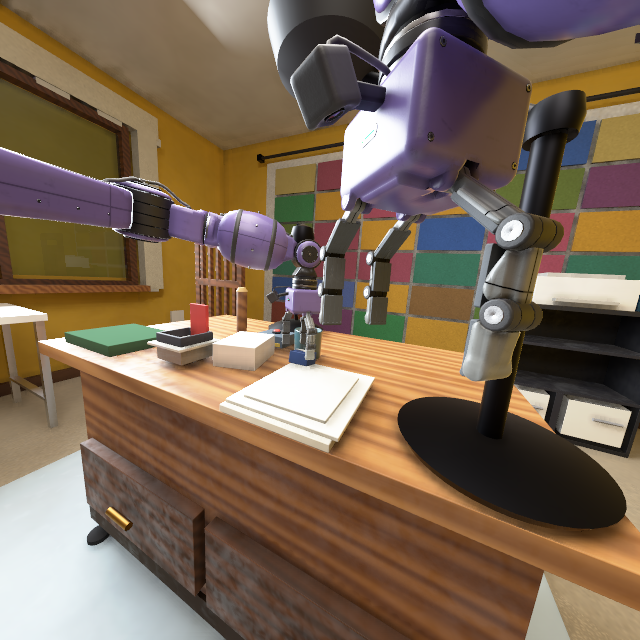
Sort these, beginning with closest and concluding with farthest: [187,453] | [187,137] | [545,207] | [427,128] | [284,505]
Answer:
1. [427,128]
2. [545,207]
3. [284,505]
4. [187,453]
5. [187,137]

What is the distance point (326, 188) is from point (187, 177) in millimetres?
1744

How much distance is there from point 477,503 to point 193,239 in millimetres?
619

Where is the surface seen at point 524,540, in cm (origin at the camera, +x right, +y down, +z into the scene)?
(22.2, 24.0, 25.7)

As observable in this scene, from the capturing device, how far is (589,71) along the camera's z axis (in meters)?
1.81

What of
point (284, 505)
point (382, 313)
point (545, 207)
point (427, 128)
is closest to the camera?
point (427, 128)

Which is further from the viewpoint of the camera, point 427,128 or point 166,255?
point 166,255

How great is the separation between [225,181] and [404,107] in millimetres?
4019

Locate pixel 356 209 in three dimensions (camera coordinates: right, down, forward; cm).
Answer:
(2.9, -8.7, 18.7)

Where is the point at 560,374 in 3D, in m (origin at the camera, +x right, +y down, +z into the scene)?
(1.946, 0.441, 1.914)

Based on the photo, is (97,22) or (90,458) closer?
(90,458)

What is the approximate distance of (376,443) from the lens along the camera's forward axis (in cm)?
37.8

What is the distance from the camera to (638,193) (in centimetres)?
172.6

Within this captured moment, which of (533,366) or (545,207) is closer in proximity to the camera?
(545,207)

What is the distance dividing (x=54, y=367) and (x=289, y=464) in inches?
109.00

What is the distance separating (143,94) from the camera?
2.36 meters

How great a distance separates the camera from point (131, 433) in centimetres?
72.1

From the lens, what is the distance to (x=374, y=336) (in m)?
2.68

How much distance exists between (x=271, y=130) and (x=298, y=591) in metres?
3.67

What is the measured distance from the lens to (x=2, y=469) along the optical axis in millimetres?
1166

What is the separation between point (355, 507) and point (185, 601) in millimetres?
725

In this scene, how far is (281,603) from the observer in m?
0.48

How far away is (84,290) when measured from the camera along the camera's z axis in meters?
2.02
